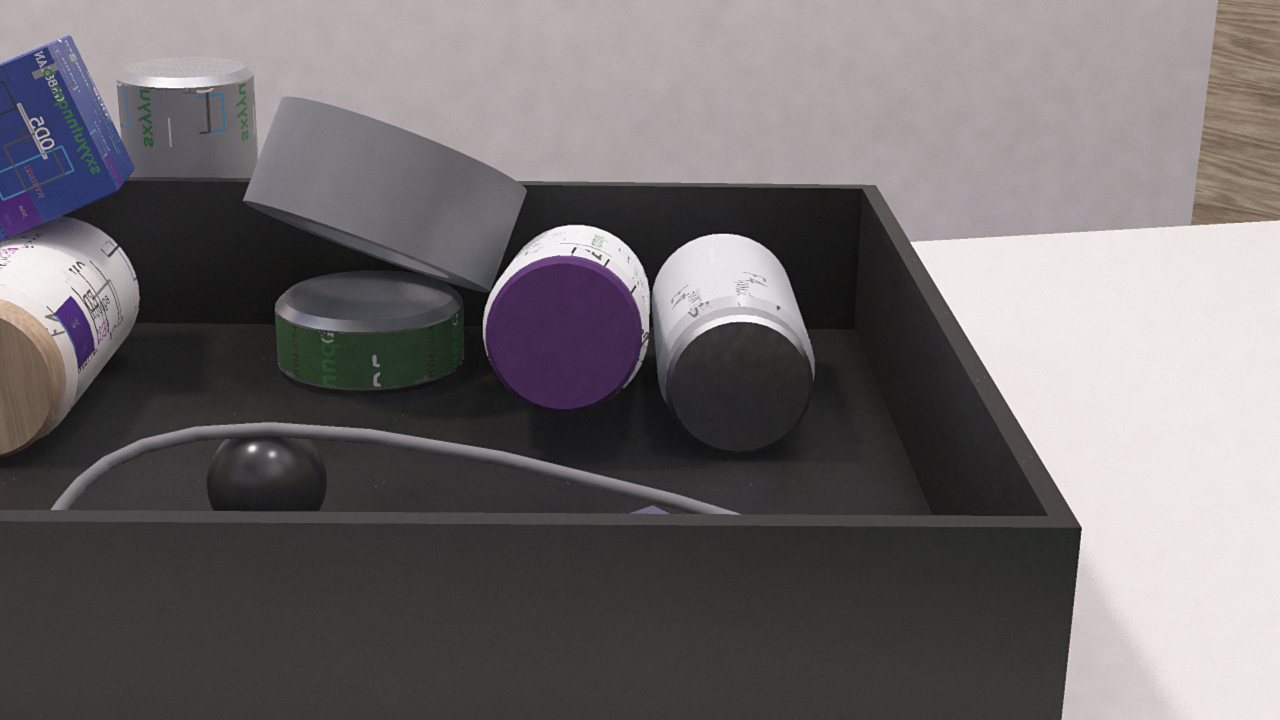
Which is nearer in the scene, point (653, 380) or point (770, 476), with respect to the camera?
point (770, 476)

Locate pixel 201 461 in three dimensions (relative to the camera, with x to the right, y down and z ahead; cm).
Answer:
(-17.6, 4.1, 72.6)

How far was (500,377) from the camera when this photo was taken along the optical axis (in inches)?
28.14

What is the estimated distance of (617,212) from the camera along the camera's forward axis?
0.877 meters

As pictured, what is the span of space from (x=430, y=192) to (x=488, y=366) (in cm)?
11.5

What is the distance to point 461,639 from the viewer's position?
1.685 ft

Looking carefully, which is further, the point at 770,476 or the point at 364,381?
the point at 364,381

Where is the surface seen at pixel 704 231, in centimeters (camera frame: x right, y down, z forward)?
(3.1, -6.3, 88.2)

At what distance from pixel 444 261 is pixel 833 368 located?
0.648 ft

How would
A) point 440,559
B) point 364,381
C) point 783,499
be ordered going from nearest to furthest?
point 440,559, point 783,499, point 364,381

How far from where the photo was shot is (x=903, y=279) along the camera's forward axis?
0.757 m

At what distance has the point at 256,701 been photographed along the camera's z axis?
519 millimetres

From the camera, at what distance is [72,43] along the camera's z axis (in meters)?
0.811

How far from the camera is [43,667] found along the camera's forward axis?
514 mm

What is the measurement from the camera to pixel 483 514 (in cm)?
50.8

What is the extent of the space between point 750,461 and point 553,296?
0.107 m

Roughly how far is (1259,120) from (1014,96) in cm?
153.1
